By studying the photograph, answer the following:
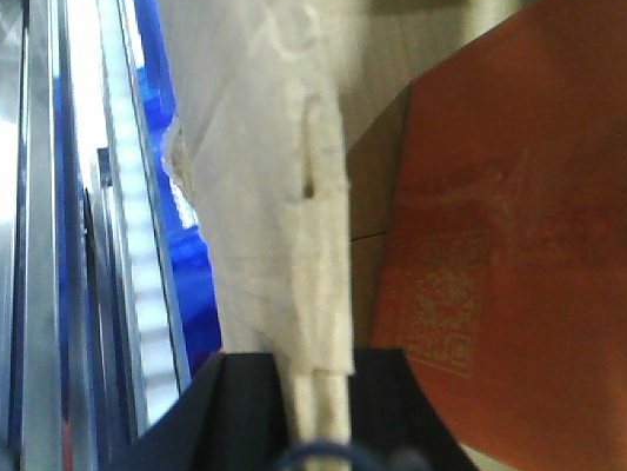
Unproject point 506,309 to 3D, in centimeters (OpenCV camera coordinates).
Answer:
(7.4, 2.8, 22.8)

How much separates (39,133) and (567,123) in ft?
1.481

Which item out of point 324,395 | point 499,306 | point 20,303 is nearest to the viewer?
point 324,395

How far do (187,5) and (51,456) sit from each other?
13.35 inches

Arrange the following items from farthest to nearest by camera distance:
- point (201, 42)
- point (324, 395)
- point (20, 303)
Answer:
1. point (20, 303)
2. point (201, 42)
3. point (324, 395)

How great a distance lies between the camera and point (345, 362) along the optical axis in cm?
8.1

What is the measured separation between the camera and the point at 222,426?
8.5 cm

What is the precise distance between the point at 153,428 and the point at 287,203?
0.037m

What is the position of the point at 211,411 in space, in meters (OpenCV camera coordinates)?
(-0.015, 0.026, 0.087)

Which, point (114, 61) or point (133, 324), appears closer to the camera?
point (133, 324)

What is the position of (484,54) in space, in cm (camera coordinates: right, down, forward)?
(7.3, -7.7, 24.9)

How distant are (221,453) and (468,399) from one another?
182 millimetres

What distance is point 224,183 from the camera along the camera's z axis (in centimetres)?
12.5

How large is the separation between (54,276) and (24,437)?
0.116m

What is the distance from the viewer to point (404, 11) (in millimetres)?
290

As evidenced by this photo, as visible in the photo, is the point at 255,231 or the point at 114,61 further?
the point at 114,61

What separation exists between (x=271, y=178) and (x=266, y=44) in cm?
2.0

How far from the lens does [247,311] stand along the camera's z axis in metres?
0.114

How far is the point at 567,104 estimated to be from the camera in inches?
8.62

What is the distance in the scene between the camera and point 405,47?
291 mm

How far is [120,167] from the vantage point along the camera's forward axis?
52.0 centimetres

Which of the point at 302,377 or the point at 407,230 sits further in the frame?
the point at 407,230

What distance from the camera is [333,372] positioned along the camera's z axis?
8.2cm
